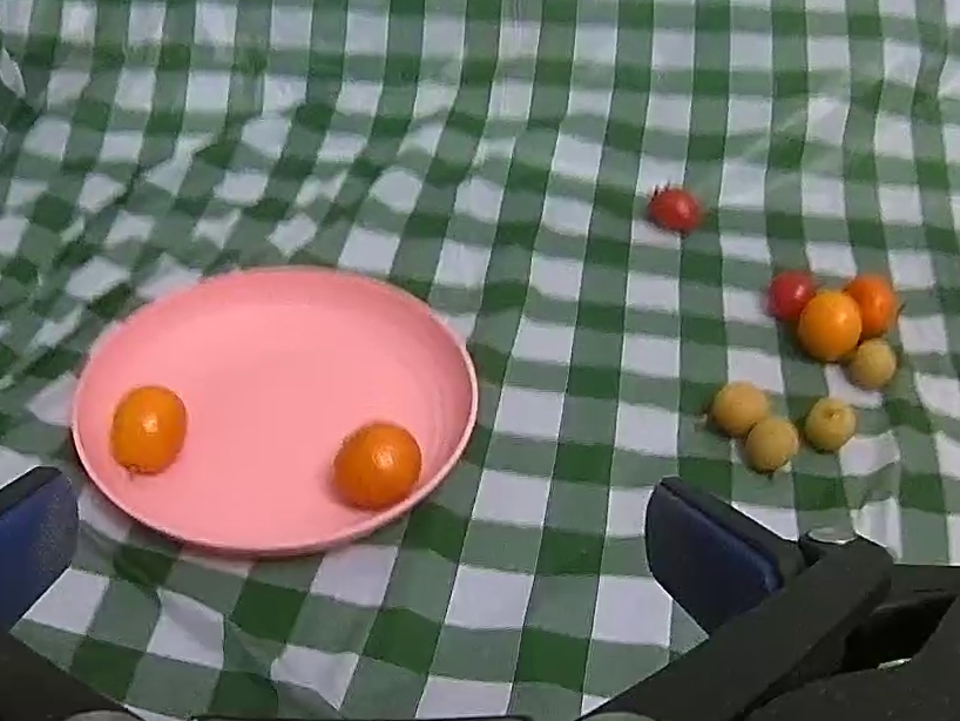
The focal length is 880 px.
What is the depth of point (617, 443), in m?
0.42
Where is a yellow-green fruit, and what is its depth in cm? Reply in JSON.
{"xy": [772, 443], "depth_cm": 38.7}
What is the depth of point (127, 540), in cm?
37.6
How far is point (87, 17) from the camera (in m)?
0.68
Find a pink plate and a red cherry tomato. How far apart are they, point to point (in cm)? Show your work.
Pink plate: at (284, 358), depth ≈ 47.0 cm
Red cherry tomato: at (792, 289), depth ≈ 48.0 cm
Difference in the image plane ≈ 30.1 cm
Depth difference = 48.0 − 47.0 = 1.0 cm
Straight-line distance = √(difference in the image plane² + depth difference²) = √(30.1² + 1.0²) = 30.1 cm
